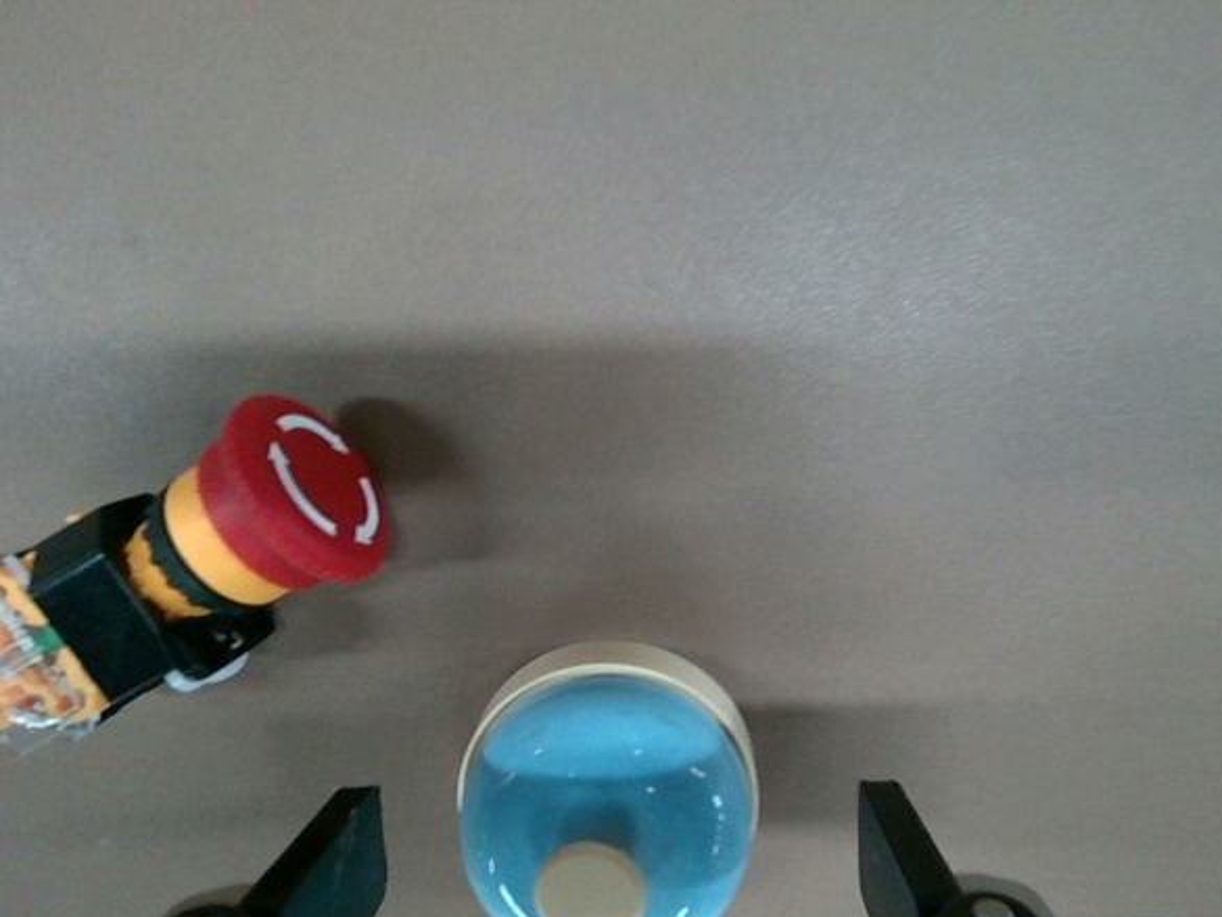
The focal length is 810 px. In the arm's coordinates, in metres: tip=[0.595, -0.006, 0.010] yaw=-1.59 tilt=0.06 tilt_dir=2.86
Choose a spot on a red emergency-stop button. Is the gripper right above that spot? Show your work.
Red emergency-stop button: pixel (209, 546)
Where the gripper would land: (619, 798)
Offset right in the picture ≈ -0.068 m
Offset up in the picture ≈ 0.057 m
Picture right, in the arm's axes = (cos(yaw), sin(yaw)) = (cos(-1.59), sin(-1.59)) = (-0.019, -1.000)
Picture up, in the arm's axes = (-sin(yaw), cos(yaw)) = (1.000, -0.019)
Move = offset right * picture right + offset up * picture up = -0.068 * (-0.019, -1.000) + 0.057 * (1.000, -0.019) = (0.058, 0.067) m
New position = tip + move = (0.595, -0.006) + (0.058, 0.067) = (0.653, 0.061) m
Length of the move = sqrt(0.058^2 + 0.067^2) = 0.089 m
Lined up (within 0.02 m)? 0.089 >= 0.02, so no
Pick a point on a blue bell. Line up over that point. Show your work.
Blue bell: pixel (604, 809)
Where the gripper would land: (619, 798)
Offset right in the picture ≈ -0.001 m
Offset up in the picture ≈ 0.008 m
Picture right, in the arm's axes = (cos(yaw), sin(yaw)) = (cos(-1.59), sin(-1.59)) = (-0.019, -1.000)
Picture up, in the arm's axes = (-sin(yaw), cos(yaw)) = (1.000, -0.019)
Move = offset right * picture right + offset up * picture up = -0.001 * (-0.019, -1.000) + 0.008 * (1.000, -0.019) = (0.008, 0.001) m
New position = tip + move = (0.595, -0.006) + (0.008, 0.001) = (0.603, -0.005) m
Length of the move = sqrt(0.008^2 + 0.001^2) = 0.008 m
Lined up before the move (within 0.02 m)? 0.008 < 0.02, so yes
